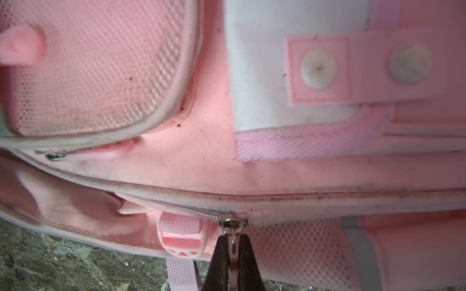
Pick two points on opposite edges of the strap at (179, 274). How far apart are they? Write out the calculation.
Physical span ~ 2.9 cm
Opposite edges: (167, 274), (198, 274)
Span in the image = 198 - 167 = 31 px
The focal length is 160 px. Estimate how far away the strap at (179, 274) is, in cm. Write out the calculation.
Depth = focal length * physical span / span in the image = 160 * 2.9 / 31 = 15.0 cm
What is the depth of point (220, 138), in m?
0.075
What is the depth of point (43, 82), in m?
0.064
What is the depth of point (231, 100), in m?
0.065
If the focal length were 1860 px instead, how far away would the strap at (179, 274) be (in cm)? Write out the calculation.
Depth = focal length * physical span / span in the image = 1860 * 2.9 / 31 = 174.0 cm
